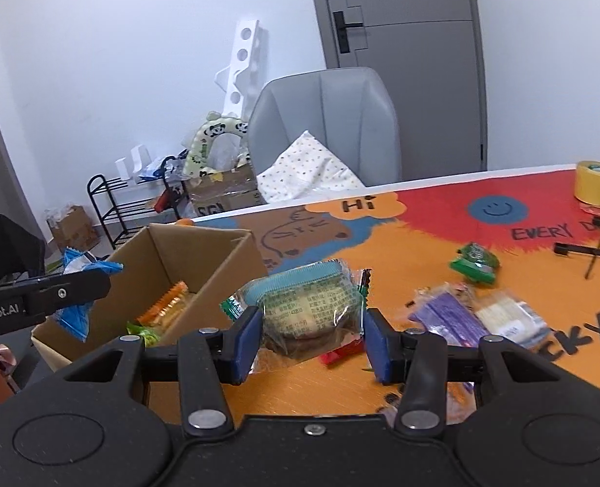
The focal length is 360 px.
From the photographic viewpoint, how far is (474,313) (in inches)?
11.89

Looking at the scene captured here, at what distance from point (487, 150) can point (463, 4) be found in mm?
883

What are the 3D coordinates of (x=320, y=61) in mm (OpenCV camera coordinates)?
(106, -979, 1788)

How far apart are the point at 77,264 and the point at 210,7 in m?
1.975

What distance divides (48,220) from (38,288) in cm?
277.7

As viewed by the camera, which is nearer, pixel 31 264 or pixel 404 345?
pixel 404 345

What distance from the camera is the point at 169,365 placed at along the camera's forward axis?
3.56 inches

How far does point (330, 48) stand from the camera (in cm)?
174.0

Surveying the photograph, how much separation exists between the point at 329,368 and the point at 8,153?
9.661 feet

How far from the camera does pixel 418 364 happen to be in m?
0.079

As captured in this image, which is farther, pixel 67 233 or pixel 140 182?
pixel 67 233

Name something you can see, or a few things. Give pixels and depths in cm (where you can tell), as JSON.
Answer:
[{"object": "clear-wrapped cake", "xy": [309, 311]}, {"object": "cardboard box", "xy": [202, 268]}, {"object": "orange packet", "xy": [166, 304], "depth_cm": 27.8}, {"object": "mat", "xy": [569, 304], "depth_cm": 30.2}]

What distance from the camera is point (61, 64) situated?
71.46 inches

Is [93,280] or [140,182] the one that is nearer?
[93,280]

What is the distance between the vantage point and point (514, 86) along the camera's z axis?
136.7 cm

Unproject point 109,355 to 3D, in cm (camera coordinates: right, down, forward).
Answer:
(-5.0, 2.9, 8.2)

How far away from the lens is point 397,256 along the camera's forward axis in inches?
17.53

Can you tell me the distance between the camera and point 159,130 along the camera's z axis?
2047mm
